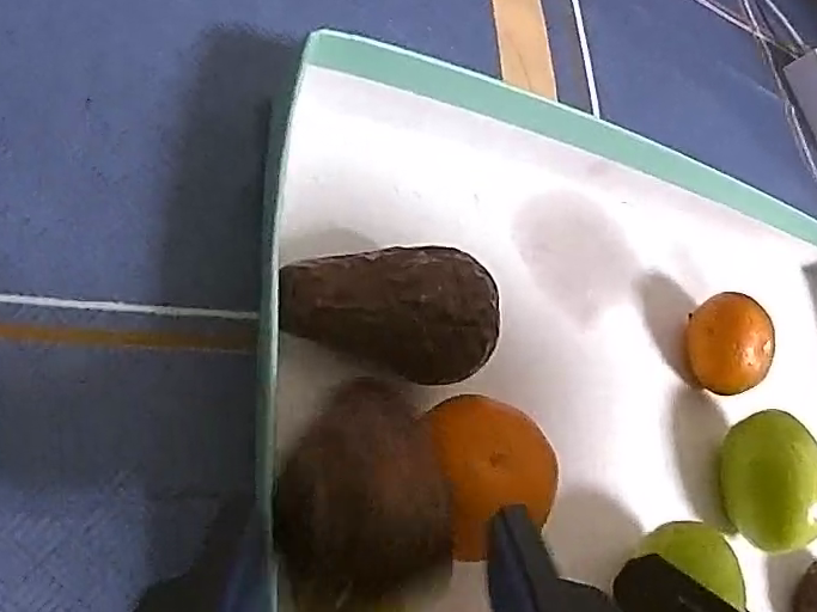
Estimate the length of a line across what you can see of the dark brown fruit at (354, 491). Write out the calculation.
Real span ≈ 4.0 cm
Edge pixels: (329, 403), (386, 602)
Span in pixels = √((386 − 329)² + (602 − 403)²) = 207 px
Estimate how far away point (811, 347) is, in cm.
29.2
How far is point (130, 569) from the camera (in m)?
0.14
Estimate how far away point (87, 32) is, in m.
0.18
